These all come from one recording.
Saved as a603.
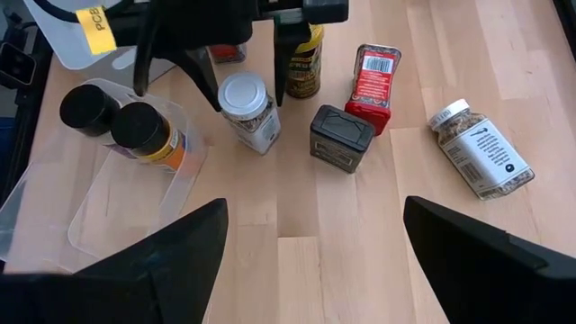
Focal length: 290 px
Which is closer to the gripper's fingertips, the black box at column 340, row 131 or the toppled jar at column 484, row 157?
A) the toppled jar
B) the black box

B

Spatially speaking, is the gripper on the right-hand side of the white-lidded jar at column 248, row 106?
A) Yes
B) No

A

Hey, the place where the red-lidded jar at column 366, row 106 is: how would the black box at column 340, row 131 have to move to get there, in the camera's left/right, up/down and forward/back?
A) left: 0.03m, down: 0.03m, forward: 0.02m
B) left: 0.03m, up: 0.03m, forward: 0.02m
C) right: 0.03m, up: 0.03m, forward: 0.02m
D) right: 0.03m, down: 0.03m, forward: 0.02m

C

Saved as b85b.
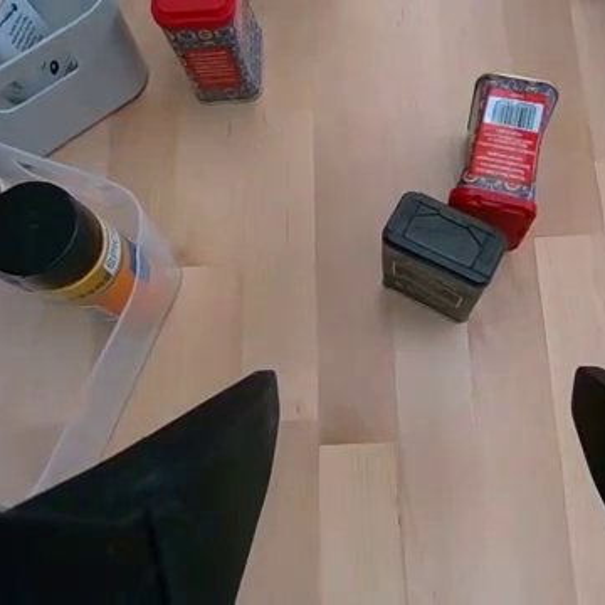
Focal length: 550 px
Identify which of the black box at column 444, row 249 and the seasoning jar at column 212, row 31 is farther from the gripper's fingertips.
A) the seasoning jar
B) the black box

A

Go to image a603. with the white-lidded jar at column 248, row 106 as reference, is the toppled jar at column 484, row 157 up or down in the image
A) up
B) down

B

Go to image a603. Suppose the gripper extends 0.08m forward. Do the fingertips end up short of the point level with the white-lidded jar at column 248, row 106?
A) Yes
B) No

A

